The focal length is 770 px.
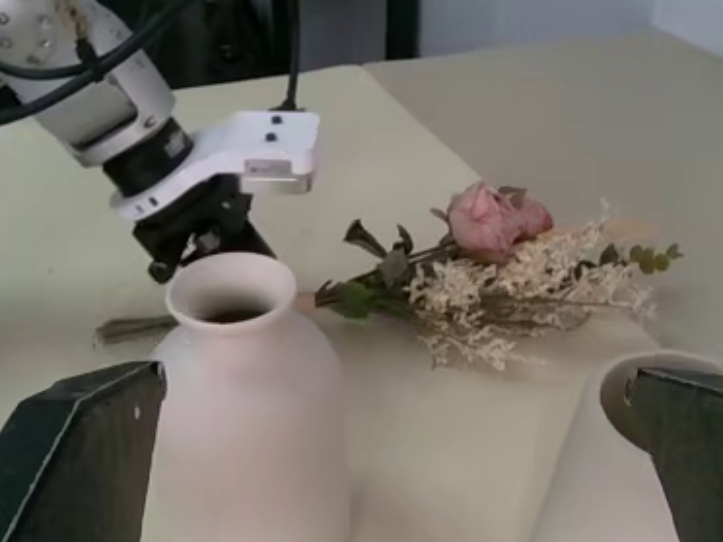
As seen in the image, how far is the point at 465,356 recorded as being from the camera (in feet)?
1.479

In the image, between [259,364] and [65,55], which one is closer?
[259,364]

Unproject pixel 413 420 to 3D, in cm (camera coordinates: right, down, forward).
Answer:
(2.8, 8.1, 41.3)

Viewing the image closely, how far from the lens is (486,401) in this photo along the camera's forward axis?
0.425 m

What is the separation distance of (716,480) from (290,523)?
0.221 meters

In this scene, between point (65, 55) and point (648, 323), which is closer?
point (65, 55)

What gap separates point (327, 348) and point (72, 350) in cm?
25.4

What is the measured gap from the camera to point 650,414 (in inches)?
4.01

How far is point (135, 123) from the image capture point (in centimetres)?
38.3

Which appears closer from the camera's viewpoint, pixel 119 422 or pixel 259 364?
pixel 119 422

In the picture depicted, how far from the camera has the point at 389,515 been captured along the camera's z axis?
354 millimetres

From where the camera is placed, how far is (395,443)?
39.7 centimetres

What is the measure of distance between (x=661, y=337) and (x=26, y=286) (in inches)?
16.62

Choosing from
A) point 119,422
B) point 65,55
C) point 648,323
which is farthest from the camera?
point 648,323

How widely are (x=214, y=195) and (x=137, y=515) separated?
324 mm

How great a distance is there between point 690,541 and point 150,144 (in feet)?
1.151

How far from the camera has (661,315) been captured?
19.37 inches

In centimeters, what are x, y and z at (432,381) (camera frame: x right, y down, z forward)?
(4.0, 6.4, 43.8)

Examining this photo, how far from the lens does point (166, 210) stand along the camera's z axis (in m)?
0.403

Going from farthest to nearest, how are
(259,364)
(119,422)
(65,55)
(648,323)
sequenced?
(648,323)
(65,55)
(259,364)
(119,422)

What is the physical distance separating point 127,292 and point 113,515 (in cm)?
46.1

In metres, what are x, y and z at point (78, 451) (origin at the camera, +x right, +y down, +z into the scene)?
(-0.027, 0.017, 0.070)

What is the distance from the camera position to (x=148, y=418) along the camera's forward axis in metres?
0.096
